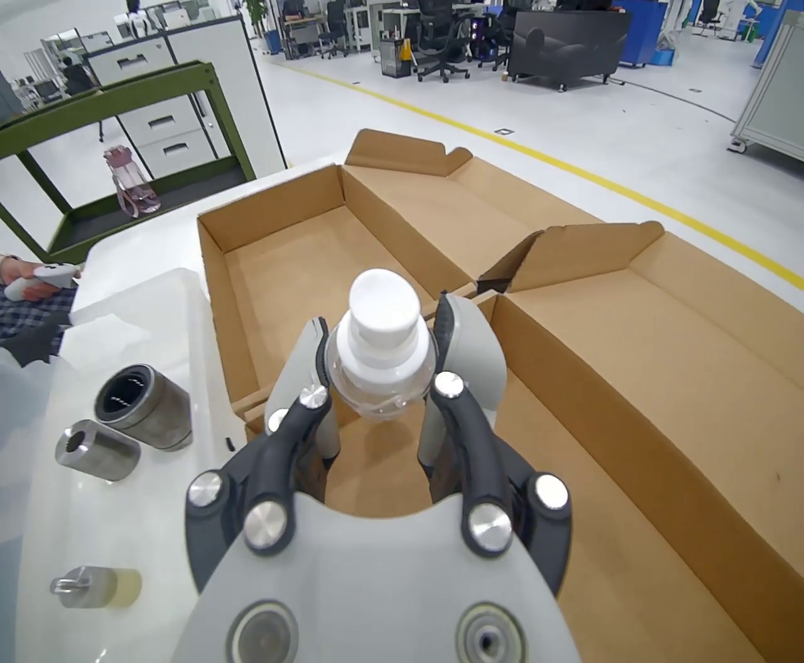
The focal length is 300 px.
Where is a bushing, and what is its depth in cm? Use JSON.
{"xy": [96, 451], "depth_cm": 22.9}
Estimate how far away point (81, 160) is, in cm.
299.0
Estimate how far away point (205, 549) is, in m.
0.06
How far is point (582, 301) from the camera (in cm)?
25.0
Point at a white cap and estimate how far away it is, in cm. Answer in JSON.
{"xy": [383, 353], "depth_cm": 9.0}
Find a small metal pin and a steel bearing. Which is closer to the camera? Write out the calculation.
Small metal pin: at (84, 584), depth: about 17.0 cm
Steel bearing: at (144, 408), depth: about 22.1 cm
Comparison: 17.0 < 22.1
Answer: small metal pin
